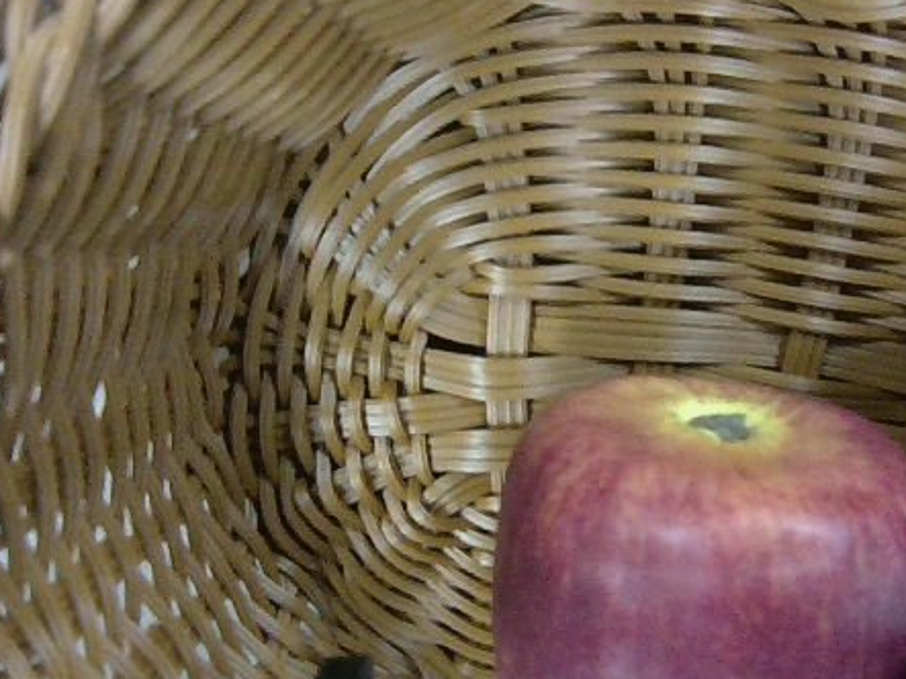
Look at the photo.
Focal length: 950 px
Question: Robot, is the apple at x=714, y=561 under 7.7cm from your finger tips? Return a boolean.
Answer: True

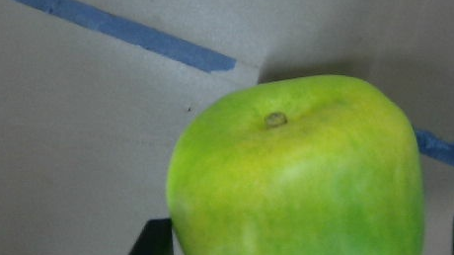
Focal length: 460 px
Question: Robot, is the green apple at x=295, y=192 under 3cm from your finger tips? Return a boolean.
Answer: False

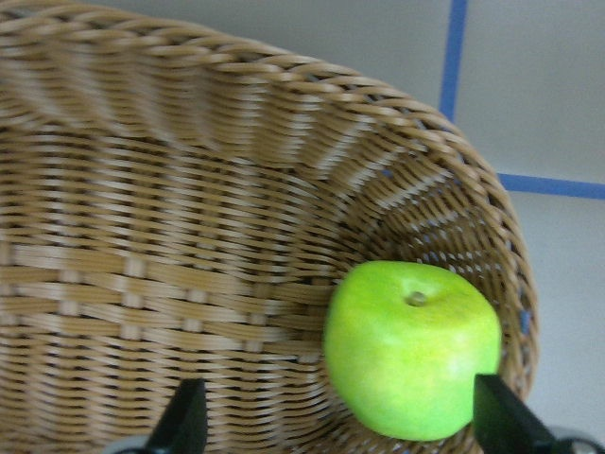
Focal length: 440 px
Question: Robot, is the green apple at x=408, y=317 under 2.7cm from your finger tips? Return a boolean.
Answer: False

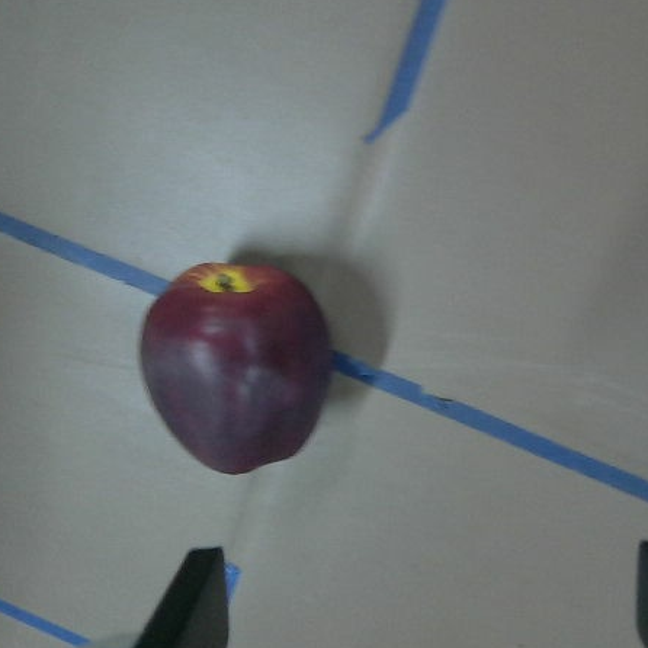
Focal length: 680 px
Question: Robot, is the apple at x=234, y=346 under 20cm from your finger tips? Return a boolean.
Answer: True

